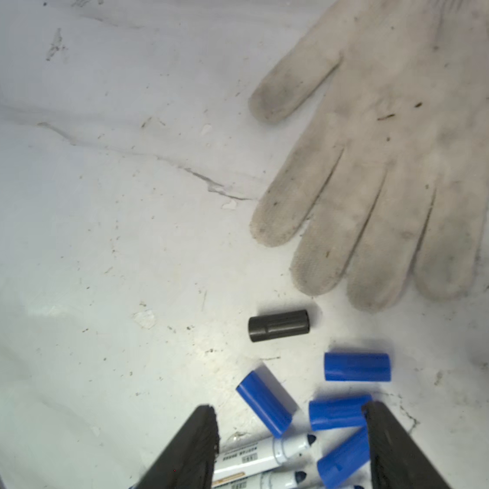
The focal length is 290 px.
After a 180-degree roll of the camera about its lens axis, is the blue pen cap located at (252, 389) pictured to the right or left of the work glove? Answer: right
If you flipped this picture across its horizontal axis, on which side of the black cap located at (287, 324) would the work glove be: left or right? Answer: right
